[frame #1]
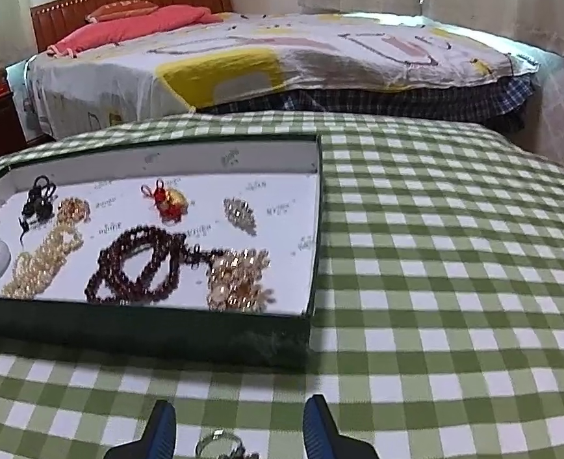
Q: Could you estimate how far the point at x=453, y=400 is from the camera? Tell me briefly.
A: I'd say 15.4 cm.
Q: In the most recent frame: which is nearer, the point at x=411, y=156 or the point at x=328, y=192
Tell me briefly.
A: The point at x=328, y=192 is closer.
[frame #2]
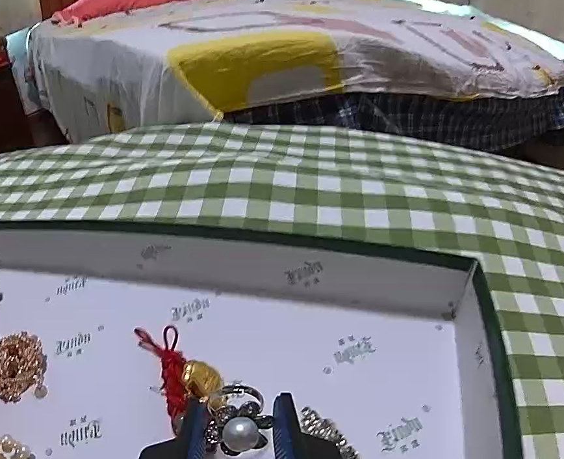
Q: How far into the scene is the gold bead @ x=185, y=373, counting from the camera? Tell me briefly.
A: About 14.0 cm.
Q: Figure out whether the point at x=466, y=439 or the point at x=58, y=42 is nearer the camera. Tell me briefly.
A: Pretty sure it's the point at x=466, y=439.
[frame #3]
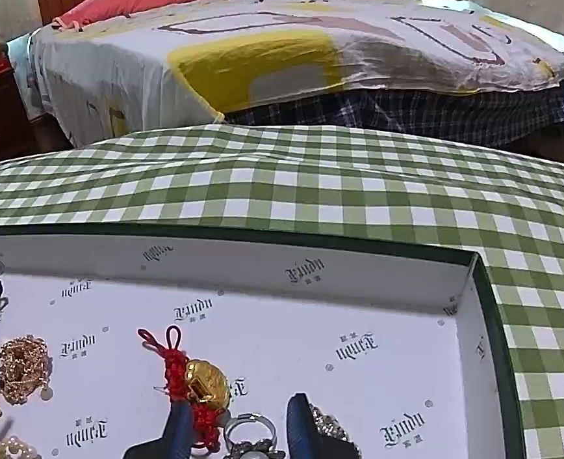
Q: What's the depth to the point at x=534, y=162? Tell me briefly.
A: Depth: 38.0 cm.
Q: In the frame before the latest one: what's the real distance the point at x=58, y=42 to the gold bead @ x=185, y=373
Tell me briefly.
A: It's about 120.8 cm.
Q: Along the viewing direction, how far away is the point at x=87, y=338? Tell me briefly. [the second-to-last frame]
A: The depth is 16.6 cm.
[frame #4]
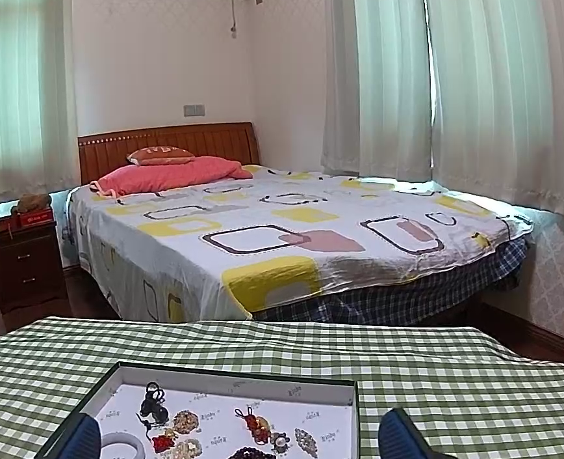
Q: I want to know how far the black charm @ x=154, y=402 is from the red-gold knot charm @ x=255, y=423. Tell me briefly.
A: Roughly 14.1 cm.
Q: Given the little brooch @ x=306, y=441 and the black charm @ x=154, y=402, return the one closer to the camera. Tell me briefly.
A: The little brooch is the nearer one.
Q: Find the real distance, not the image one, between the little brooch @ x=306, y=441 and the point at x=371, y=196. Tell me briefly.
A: About 143.2 cm.
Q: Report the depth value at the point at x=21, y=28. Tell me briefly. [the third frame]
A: About 165.6 cm from the camera.
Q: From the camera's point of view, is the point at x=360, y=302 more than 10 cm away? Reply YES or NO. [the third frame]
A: YES
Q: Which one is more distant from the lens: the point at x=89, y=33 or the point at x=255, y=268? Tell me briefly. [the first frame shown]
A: I think the point at x=89, y=33.
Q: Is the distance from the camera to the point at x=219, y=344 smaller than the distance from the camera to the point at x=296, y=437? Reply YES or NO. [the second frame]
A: NO
